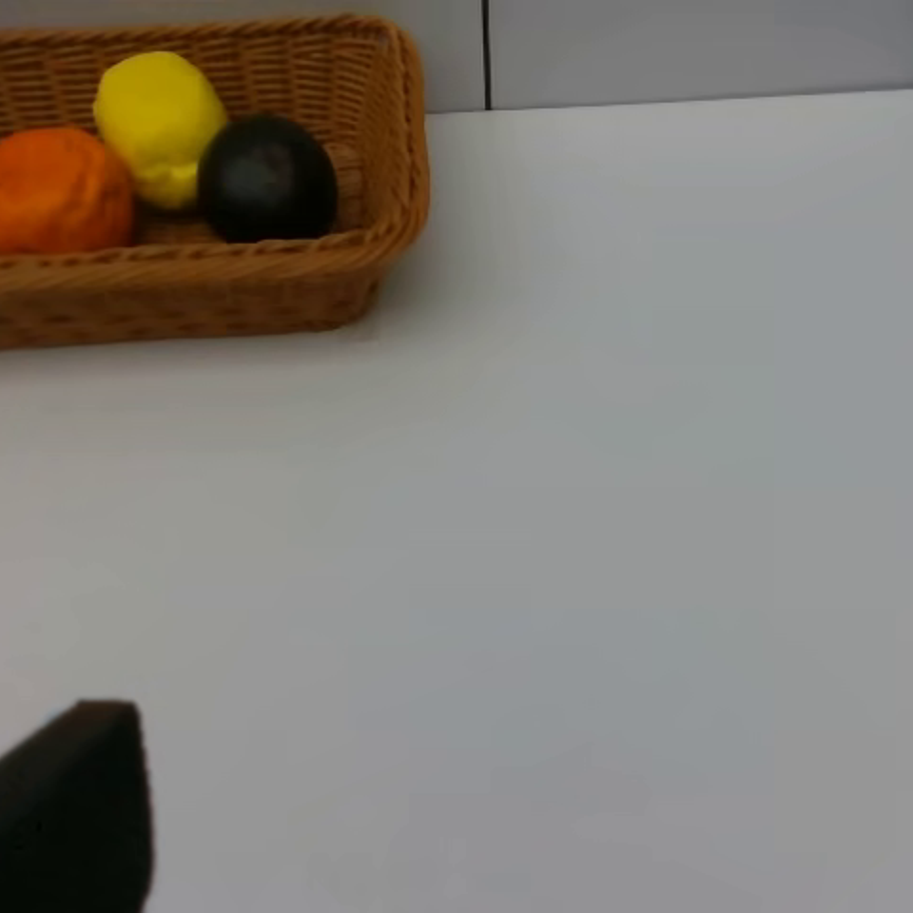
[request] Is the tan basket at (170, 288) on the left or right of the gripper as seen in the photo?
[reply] left
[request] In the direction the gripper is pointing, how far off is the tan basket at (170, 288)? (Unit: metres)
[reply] 0.372
